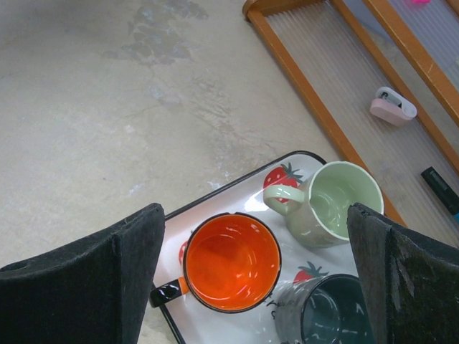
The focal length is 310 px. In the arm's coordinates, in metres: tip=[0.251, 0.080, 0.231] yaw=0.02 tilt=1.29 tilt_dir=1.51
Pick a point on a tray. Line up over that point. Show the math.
Tray: pixel (199, 324)
Going straight down, the gripper lands at: (208, 261)
Gap right in the image ≈ -0.005 m
Gap up in the image ≈ -0.064 m
Image right, in the arm's axes = (cos(yaw), sin(yaw)) = (cos(0.02), sin(0.02)) = (1.000, 0.020)
Image up, in the arm's axes = (-sin(yaw), cos(yaw)) = (-0.020, 1.000)
Move = gap right × image right + gap up × image up = -0.005 × (1.000, 0.020) + (-0.064) × (-0.020, 1.000) = (-0.004, -0.064) m
New position = tip + move = (0.251, 0.080) + (-0.004, -0.064) = (0.247, 0.016) m
Distance to move = √((-0.004)² + (-0.064)²) = 0.064 m
Lined up already (within 0.02 m)? 0.064 ≥ 0.02, so no
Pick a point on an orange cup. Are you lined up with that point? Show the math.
Orange cup: pixel (233, 251)
Going straight down, the gripper lands at: (208, 261)
Gap right in the image ≈ 0.027 m
Gap up in the image ≈ 0.012 m
Image right, in the arm's axes = (cos(yaw), sin(yaw)) = (cos(0.02), sin(0.02)) = (1.000, 0.020)
Image up, in the arm's axes = (-sin(yaw), cos(yaw)) = (-0.020, 1.000)
Move = gap right × image right + gap up × image up = 0.027 × (1.000, 0.020) + 0.012 × (-0.020, 1.000) = (0.027, 0.013) m
New position = tip + move = (0.251, 0.080) + (0.027, 0.013) = (0.278, 0.093) m
Distance to move = √(0.027² + 0.013²) = 0.030 m
Lined up (within 0.02 m)? 0.030 ≥ 0.02, so no
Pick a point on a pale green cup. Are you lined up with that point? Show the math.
Pale green cup: pixel (341, 185)
Going straight down, the gripper lands at: (208, 261)
Gap right in the image ≈ 0.147 m
Gap up in the image ≈ 0.087 m
Image right, in the arm's axes = (cos(yaw), sin(yaw)) = (cos(0.02), sin(0.02)) = (1.000, 0.020)
Image up, in the arm's axes = (-sin(yaw), cos(yaw)) = (-0.020, 1.000)
Move = gap right × image right + gap up × image up = 0.147 × (1.000, 0.020) + 0.087 × (-0.020, 1.000) = (0.145, 0.090) m
New position = tip + move = (0.251, 0.080) + (0.145, 0.090) = (0.396, 0.170) m
Distance to move = √(0.145² + 0.090²) = 0.171 m
Lined up (within 0.02 m)? 0.171 ≥ 0.02, so no
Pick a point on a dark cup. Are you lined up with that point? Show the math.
Dark cup: pixel (321, 312)
Going straight down, the gripper lands at: (208, 261)
Gap right in the image ≈ 0.135 m
Gap up in the image ≈ -0.053 m
Image right, in the arm's axes = (cos(yaw), sin(yaw)) = (cos(0.02), sin(0.02)) = (1.000, 0.020)
Image up, in the arm's axes = (-sin(yaw), cos(yaw)) = (-0.020, 1.000)
Move = gap right × image right + gap up × image up = 0.135 × (1.000, 0.020) + (-0.053) × (-0.020, 1.000) = (0.136, -0.050) m
New position = tip + move = (0.251, 0.080) + (0.136, -0.050) = (0.387, 0.030) m
Distance to move = √(0.136² + (-0.050)²) = 0.145 m
Lined up (within 0.02 m)? 0.145 ≥ 0.02, so no
